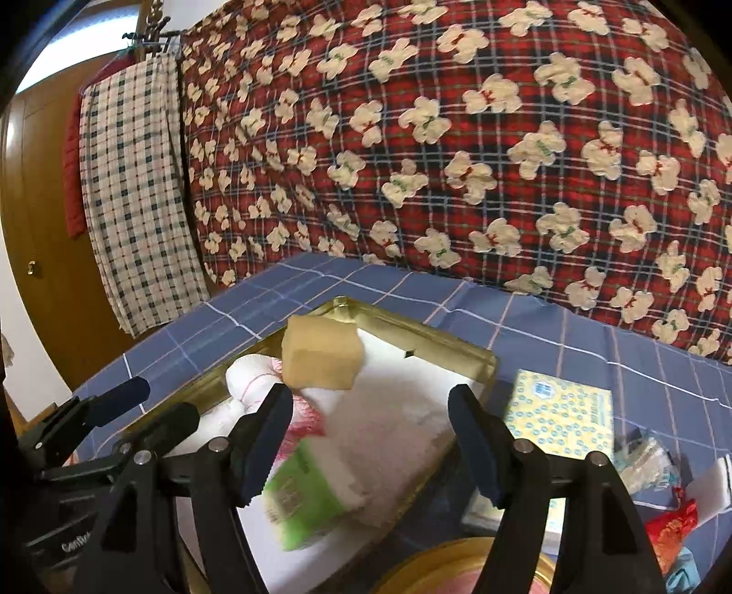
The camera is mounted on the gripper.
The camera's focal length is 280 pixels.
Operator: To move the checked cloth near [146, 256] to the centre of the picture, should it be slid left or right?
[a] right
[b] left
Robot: [a] right
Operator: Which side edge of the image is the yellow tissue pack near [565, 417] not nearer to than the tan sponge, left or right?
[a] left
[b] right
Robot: [a] left
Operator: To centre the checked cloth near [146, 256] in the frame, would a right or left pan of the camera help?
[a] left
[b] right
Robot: [a] left
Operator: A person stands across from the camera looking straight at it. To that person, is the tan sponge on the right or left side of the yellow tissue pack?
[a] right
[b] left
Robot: [a] right
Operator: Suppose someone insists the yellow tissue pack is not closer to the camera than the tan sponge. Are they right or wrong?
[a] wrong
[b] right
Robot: [a] wrong
